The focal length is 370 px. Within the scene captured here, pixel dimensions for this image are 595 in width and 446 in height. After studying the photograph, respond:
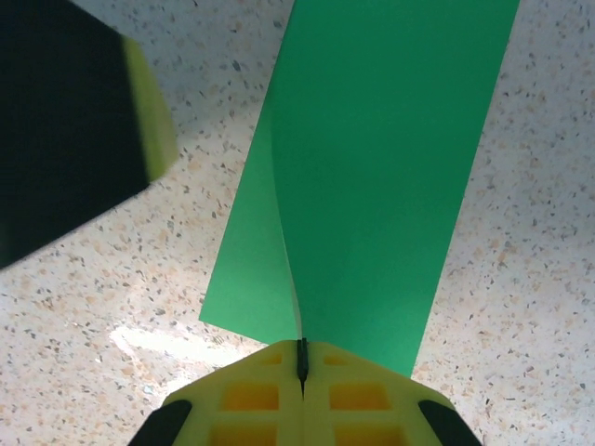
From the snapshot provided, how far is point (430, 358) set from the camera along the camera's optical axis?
0.559 feet

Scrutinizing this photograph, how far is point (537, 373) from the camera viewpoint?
6.69 inches

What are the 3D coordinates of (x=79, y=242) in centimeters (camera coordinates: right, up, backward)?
(-10.3, -0.7, -17.0)

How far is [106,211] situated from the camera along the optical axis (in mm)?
79

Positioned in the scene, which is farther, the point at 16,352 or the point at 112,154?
the point at 16,352

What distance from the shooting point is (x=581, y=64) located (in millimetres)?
164

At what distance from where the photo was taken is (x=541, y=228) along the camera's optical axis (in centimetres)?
16.7

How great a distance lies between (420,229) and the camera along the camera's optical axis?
0.17 m

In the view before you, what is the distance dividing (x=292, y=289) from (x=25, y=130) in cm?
12.0

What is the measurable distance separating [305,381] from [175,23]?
0.546 feet

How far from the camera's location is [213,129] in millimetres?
167

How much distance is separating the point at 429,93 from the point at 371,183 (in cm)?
4.8

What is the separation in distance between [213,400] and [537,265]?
164 mm

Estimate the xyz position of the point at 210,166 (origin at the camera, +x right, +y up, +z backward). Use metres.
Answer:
(-0.041, 0.028, -0.168)

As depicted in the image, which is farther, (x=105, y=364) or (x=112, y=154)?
(x=105, y=364)

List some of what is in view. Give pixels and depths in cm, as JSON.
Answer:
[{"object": "sheet", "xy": [390, 157], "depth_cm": 16.5}]

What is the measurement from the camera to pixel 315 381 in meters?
0.07
